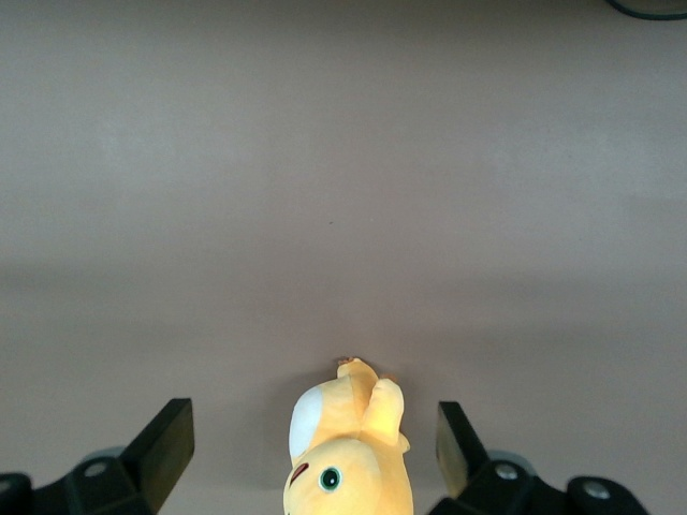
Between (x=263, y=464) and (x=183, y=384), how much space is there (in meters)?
0.15

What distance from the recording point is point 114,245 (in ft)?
1.74

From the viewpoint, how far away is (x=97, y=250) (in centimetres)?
53.1

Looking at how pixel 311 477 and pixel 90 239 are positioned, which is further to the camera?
pixel 90 239

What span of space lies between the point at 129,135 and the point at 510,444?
62.5 cm

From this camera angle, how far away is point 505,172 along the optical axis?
1.678 feet

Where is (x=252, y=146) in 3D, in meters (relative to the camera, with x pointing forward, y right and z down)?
(0.509, -0.116, -0.129)

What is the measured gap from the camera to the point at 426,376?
0.54m

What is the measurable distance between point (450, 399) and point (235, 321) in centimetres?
30.6

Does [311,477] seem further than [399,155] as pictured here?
No

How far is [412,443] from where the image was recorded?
1.834ft

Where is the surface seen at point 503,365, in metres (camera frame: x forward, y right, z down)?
(0.540, 0.195, 0.140)

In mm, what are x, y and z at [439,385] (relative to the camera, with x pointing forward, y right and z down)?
(544, 114, 168)

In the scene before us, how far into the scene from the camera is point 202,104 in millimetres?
506

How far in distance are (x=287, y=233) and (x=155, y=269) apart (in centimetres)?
17.2

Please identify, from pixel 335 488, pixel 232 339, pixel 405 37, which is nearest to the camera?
pixel 335 488

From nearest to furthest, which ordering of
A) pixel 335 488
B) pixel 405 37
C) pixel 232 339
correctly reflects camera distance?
1. pixel 335 488
2. pixel 405 37
3. pixel 232 339

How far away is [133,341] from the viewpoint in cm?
54.4

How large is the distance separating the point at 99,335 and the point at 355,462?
1.207 ft

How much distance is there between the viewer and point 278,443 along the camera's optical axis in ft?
1.85

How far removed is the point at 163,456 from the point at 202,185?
0.44 meters

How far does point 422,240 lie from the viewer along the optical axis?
0.52 m

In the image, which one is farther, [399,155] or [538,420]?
[538,420]
